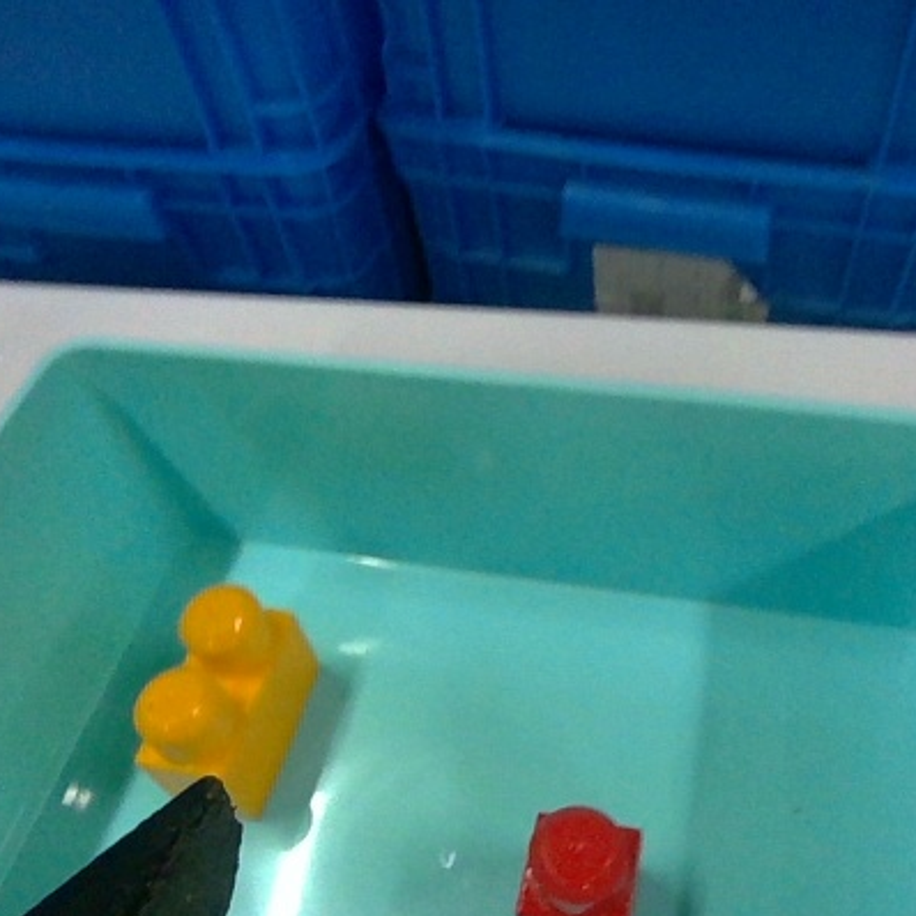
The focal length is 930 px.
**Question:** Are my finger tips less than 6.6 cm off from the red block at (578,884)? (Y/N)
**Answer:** N.

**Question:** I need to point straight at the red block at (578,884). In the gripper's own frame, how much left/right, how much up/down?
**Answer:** Right: 0.1 cm / down: 11.8 cm.

